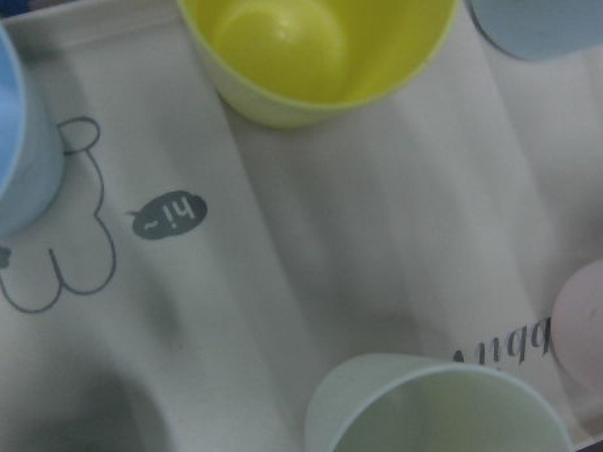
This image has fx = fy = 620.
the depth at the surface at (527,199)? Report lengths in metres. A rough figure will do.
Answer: It's roughly 0.25 m from the lens.
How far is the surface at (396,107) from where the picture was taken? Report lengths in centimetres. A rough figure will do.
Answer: 24 cm or so.
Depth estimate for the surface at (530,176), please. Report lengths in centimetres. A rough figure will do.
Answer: Around 25 cm.
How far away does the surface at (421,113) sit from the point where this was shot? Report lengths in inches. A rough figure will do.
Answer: Maybe 10 in.
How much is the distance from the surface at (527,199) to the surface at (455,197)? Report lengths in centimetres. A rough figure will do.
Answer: It comes to 3 cm.
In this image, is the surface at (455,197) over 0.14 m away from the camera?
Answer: yes
